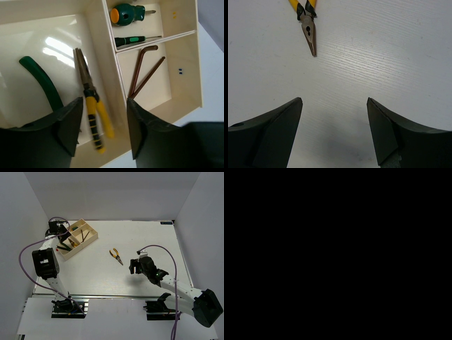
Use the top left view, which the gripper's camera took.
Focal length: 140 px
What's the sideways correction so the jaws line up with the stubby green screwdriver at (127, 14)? 3.4cm right
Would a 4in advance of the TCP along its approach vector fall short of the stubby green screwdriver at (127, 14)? yes
